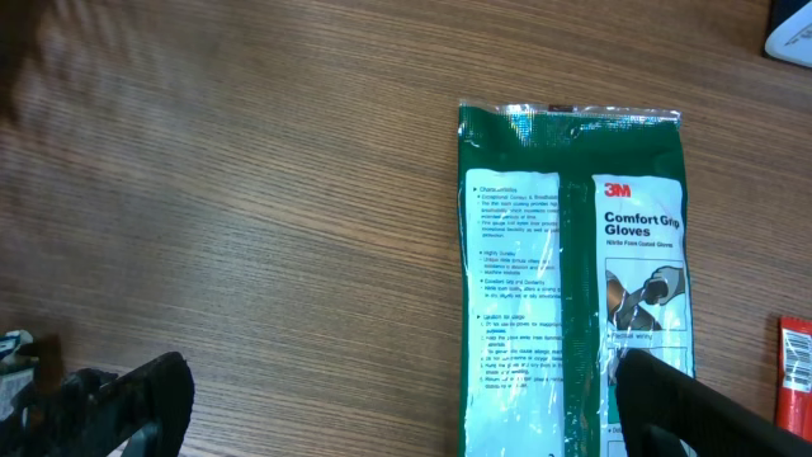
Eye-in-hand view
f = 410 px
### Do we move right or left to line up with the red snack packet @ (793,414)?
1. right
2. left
1. right

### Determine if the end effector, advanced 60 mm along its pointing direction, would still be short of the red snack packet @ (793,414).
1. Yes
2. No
1. Yes

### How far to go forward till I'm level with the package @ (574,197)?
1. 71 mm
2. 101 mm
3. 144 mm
3. 144 mm

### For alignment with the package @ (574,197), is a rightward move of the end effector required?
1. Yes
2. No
1. Yes

